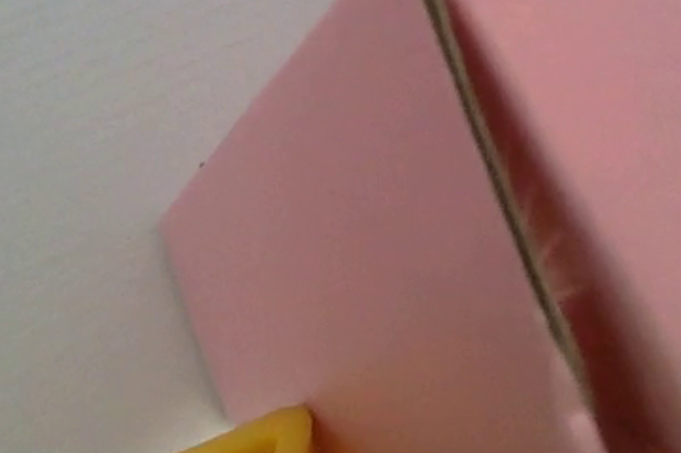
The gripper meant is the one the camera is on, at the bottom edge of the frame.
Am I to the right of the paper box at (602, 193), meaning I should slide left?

No

